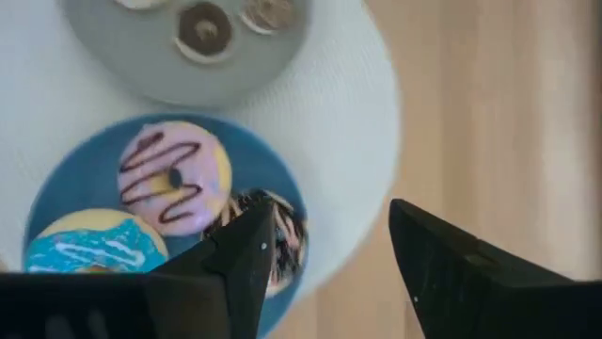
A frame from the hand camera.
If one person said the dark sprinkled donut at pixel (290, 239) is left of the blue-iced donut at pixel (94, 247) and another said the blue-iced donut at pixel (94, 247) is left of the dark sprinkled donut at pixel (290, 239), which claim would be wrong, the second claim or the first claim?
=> The first claim.
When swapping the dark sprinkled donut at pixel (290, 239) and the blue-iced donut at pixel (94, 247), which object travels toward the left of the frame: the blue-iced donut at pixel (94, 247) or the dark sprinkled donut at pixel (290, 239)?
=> The dark sprinkled donut.
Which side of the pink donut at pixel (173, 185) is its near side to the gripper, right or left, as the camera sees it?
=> Right.
